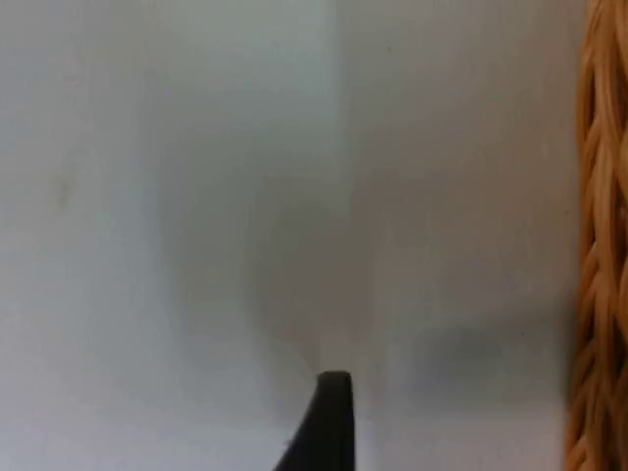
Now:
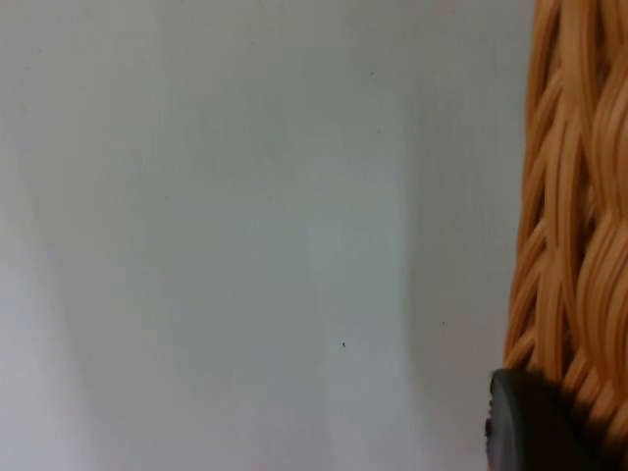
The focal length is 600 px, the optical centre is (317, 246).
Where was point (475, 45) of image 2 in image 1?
out of view
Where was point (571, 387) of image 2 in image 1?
moved
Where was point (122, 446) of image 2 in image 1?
out of view
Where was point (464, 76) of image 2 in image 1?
out of view
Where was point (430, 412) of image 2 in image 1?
out of view
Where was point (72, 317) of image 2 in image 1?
out of view
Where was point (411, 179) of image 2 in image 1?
out of view
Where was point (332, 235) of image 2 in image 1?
out of view
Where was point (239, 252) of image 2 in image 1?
out of view
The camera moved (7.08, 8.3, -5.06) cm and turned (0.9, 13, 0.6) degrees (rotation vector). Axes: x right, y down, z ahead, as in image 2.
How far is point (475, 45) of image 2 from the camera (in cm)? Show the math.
In image 1: out of view, so can't triangulate
Estimated depth ≈ 24.3 cm
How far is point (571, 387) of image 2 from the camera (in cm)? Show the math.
In image 1: it moved, so can't triangulate
Estimated depth ≈ 12.4 cm
